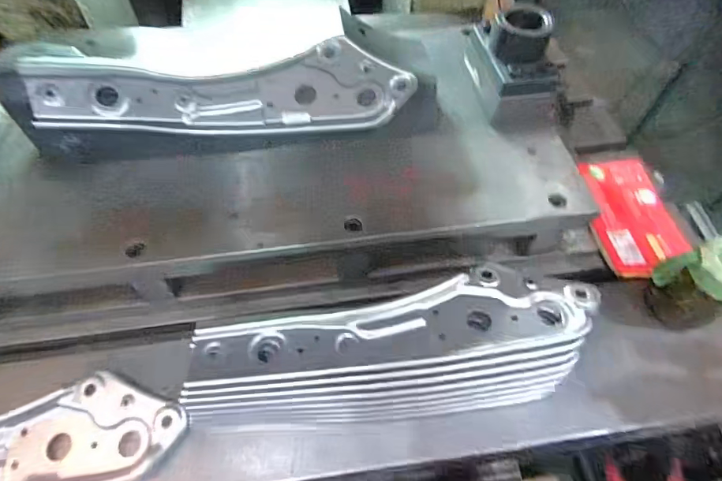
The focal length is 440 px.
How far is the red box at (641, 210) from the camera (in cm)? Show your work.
Endpoints: (582, 162), (648, 278)
Real size ~ 19.7 cm
Apparent size = sqrt((648 - 582)**2 + (278 - 162)**2) = 133 px
Distance = focal length * real size / apparent size = 440 * 19.7 / 133 = 65.2 cm
